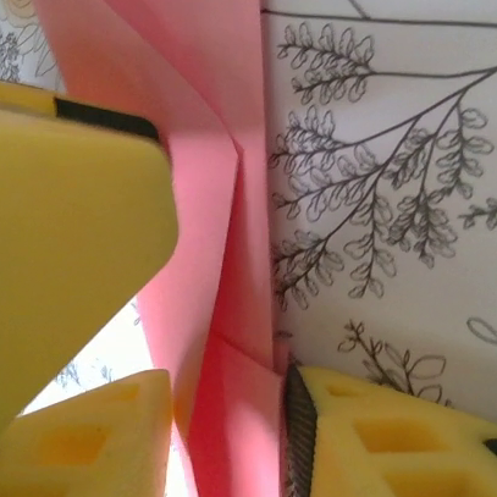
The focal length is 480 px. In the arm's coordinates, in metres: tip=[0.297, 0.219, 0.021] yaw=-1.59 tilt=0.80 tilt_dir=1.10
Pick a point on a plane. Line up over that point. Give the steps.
Plane: at (199, 37)
Spot straight below the gripper: (249, 379)
Gap right in the picture: about -0.013 m
Gap up in the picture: about 0.070 m
Picture right, in the arm's axes = (cos(yaw), sin(yaw)) = (cos(-1.59), sin(-1.59)) = (-0.019, -1.000)
Picture up, in the arm's axes = (-sin(yaw), cos(yaw)) = (1.000, -0.019)
Move = gap right * picture right + gap up * picture up = -0.013 * (-0.019, -1.000) + 0.070 * (1.000, -0.019) = (0.070, 0.012) m
Target = tip + move = (0.297, 0.219) + (0.070, 0.012) = (0.367, 0.231) m
Distance to move = sqrt(0.070^2 + 0.012^2) = 0.071 m
Lined up before moving (within 0.02 m)? 0.071 >= 0.02, so no
